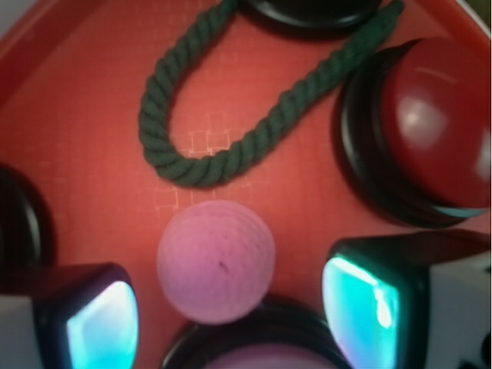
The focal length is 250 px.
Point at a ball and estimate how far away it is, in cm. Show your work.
Position in the image: (216, 254)
Edges: (216, 201), (216, 324)
Apparent size = 324 - 201 = 123 px
Real size ≈ 3.9 cm
Depth = focal length · real size / apparent size = 250 · 3.9 / 123 = 7.9 cm
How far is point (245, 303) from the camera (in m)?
0.078
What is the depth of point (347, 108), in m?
0.108
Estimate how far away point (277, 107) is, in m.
0.110
